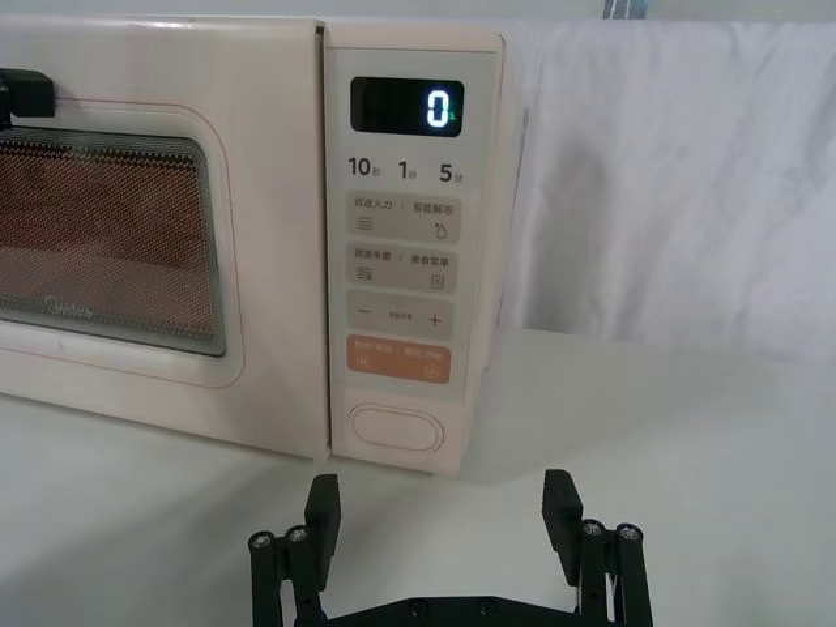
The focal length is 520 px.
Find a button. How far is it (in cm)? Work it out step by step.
Location: (395, 427)
Opposite edges: (349, 420), (443, 435)
Span in pixels = √((443 − 349)² + (435 − 420)²) = 95 px
Real span ≈ 5.7 cm
Distance from the camera = focal length × real span ÷ span in pixels = 520 × 5.7 ÷ 95 = 31.2 cm
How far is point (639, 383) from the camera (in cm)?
45.2
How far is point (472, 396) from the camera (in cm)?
29.7
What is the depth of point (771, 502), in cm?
32.4
